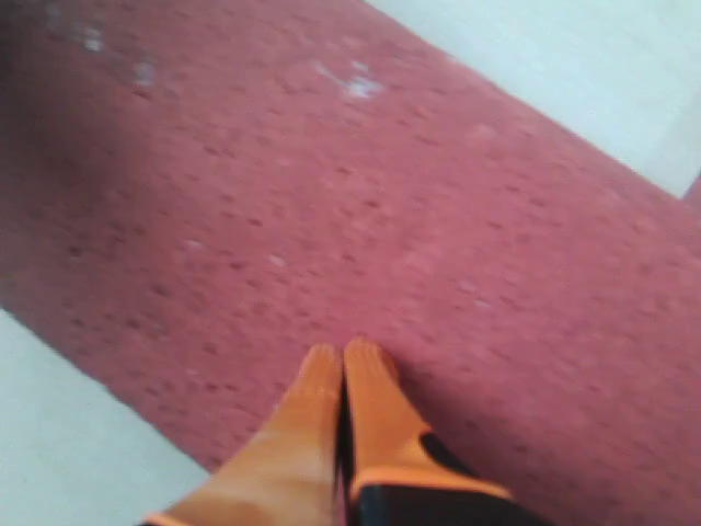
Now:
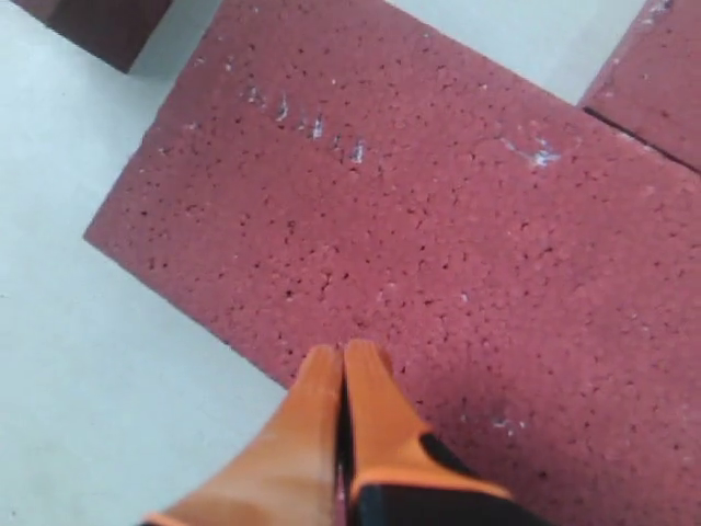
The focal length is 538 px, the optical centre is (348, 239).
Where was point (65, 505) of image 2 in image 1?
out of view
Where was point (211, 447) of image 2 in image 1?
out of view
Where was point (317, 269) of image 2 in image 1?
hidden
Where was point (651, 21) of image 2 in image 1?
out of view
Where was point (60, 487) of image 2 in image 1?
out of view
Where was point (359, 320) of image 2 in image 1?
hidden
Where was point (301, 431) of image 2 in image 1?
on the gripper
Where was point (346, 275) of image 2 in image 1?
hidden
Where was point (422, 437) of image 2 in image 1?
on the gripper
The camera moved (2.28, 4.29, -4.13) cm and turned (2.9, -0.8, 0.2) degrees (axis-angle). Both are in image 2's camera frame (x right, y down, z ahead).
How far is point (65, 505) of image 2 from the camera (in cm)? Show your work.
In image 1: out of view, so can't triangulate
Estimated depth ~ 22.8 cm
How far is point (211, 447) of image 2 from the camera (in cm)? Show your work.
In image 1: out of view, so can't triangulate
Estimated depth ~ 21.9 cm
